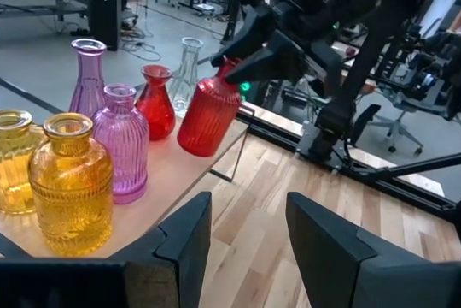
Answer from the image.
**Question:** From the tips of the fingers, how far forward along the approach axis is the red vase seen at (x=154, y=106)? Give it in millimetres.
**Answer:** 310 mm more.

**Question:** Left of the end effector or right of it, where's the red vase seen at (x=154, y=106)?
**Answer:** Left.

